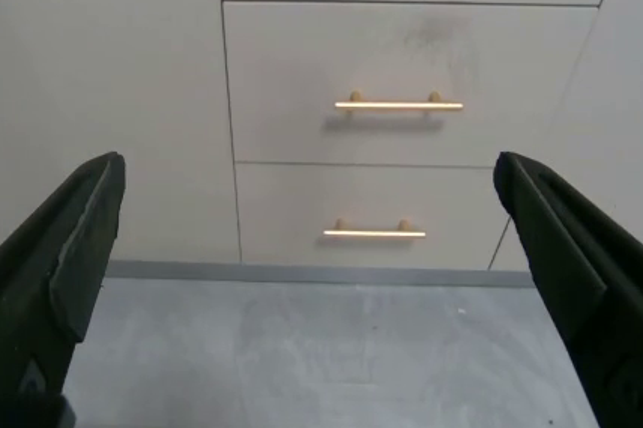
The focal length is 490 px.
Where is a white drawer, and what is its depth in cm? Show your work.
Location: (314, 51)
Edges: (230, 81), (564, 87)
Size in pixels = √((564 - 230)² + (87 - 81)²) = 334 px
True size ≈ 42.2 cm
Depth = focal length × true size / size in pixels = 490 × 42.2 / 334 = 61.9 cm
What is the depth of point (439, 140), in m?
0.68
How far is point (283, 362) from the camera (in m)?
0.75
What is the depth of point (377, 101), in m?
0.64
